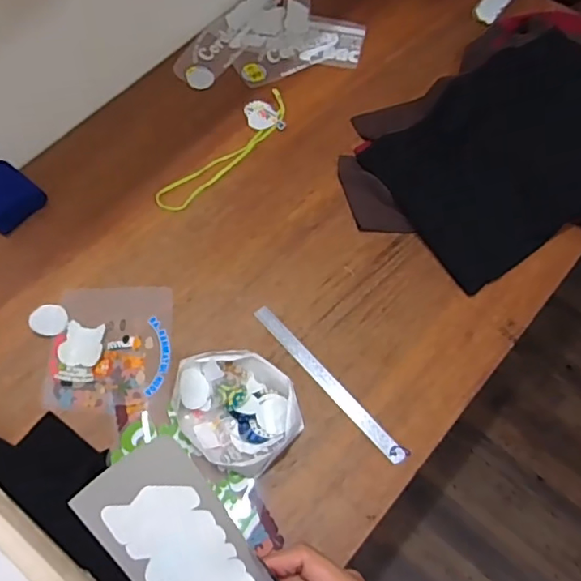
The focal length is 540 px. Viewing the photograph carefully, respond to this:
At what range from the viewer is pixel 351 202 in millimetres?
1024

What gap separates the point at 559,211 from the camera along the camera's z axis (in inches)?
40.10

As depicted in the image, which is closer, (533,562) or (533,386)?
(533,562)

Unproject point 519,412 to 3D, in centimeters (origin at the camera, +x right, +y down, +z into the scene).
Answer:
(70.7, 38.7, 165.6)

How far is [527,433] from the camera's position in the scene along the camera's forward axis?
162.7 cm

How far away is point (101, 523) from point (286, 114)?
39.39 inches

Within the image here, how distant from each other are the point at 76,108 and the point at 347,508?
36.75 inches

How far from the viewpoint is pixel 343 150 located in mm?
1099

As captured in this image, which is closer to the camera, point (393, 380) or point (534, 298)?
point (393, 380)

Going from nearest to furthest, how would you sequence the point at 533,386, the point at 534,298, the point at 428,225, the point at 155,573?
1. the point at 155,573
2. the point at 534,298
3. the point at 428,225
4. the point at 533,386

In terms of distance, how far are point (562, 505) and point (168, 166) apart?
4.616ft

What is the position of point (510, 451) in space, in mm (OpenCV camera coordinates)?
(664, 497, 1600)

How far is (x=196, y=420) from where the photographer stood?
799 millimetres

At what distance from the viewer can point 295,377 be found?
84.8cm

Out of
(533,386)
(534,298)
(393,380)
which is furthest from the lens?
(533,386)

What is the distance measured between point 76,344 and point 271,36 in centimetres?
80.4

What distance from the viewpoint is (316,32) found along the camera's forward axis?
1.272 meters

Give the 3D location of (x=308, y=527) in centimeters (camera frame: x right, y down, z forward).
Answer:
(2.6, 34.4, 73.1)

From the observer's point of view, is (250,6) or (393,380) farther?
(250,6)

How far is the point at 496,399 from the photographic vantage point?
5.522 ft

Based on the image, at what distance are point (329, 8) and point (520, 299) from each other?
80.4 cm

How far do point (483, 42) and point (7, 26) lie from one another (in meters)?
0.929

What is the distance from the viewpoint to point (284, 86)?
1.186m
